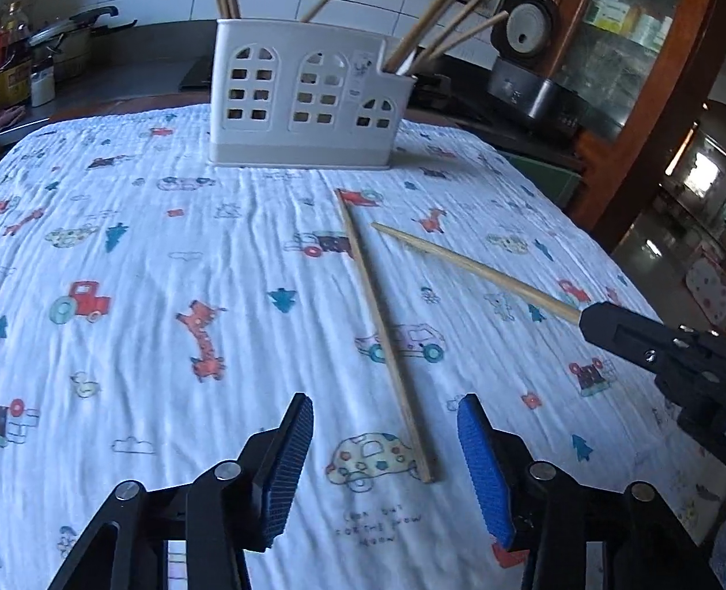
<question>If I'm looking through this camera, how far away is the cartoon-print cloth at (93, 240)? (Unit: inches)</question>
<answer>Roughly 7.9 inches from the viewpoint.</answer>
<question>From the camera's point of view, is the white utensil holder at (313, 113) or the rice cooker at (525, 55) farther away?</question>
<answer>The more distant is the rice cooker.</answer>
<question>So how far away from us is the surface at (131, 465) in this picture? (Unit: inches)</question>
<answer>4.6 inches, roughly.</answer>
<question>Let me know the depth of the surface at (347, 574). (Unit: inches)</question>
<answer>4.2 inches or so.</answer>
<question>Which is nearer to the camera, would you say: the surface at (178, 98) or the surface at (196, 402)?</question>
<answer>The surface at (196, 402), I think.</answer>
